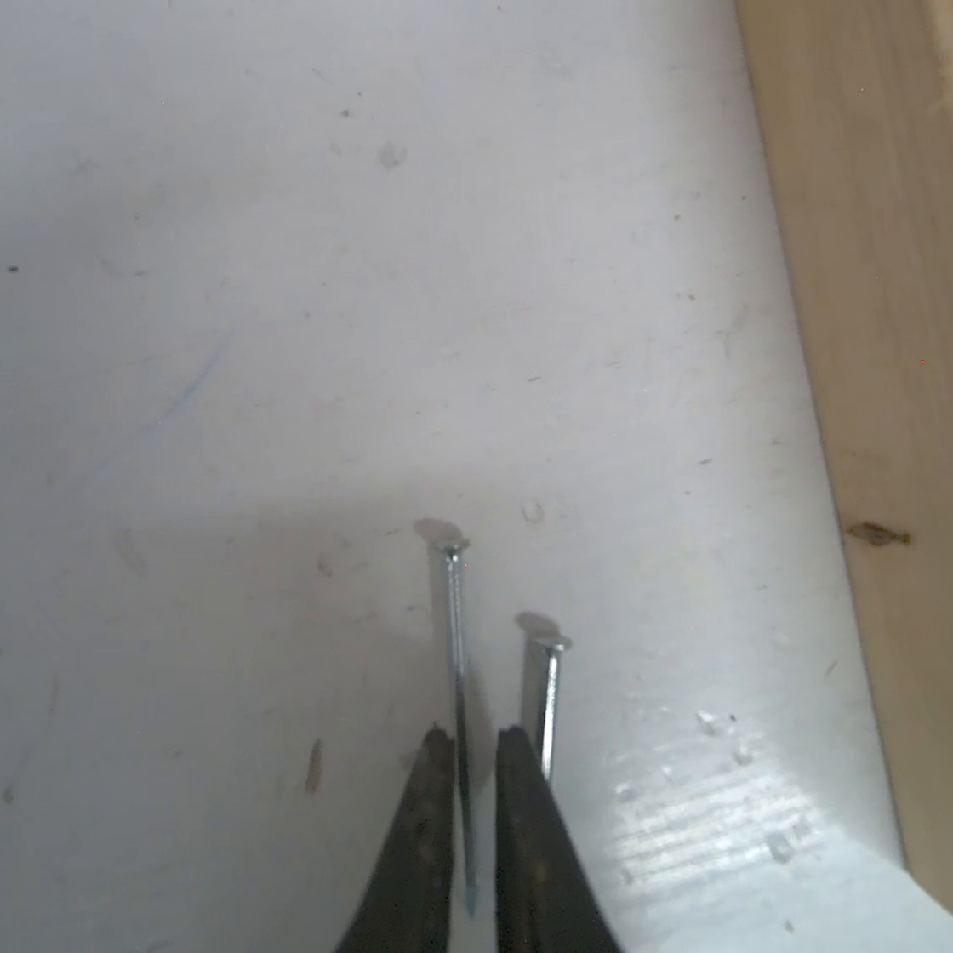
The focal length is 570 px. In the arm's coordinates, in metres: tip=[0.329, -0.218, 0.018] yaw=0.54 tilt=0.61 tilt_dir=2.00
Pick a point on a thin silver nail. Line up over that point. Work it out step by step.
Thin silver nail: pixel (454, 639)
Going straight down, the gripper lands at: (469, 739)
Gap right in the image ≈ -0.003 m
Gap up in the image ≈ 0.016 m
Image right, in the arm's axes = (cos(yaw), sin(yaw)) = (cos(0.54), sin(0.54)) = (0.858, 0.514)
Image up, in the arm's axes = (-sin(yaw), cos(yaw)) = (-0.514, 0.858)
Move = gap right × image right + gap up × image up = -0.003 × (0.858, 0.514) + 0.016 × (-0.514, 0.858) = (-0.011, 0.012) m
New position = tip + move = (0.329, -0.218) + (-0.011, 0.012) = (0.318, -0.206) m
Distance to move = √((-0.011)² + 0.012²) = 0.016 m
Already lined up (within 0.02 m)? 0.016 < 0.02, so yes
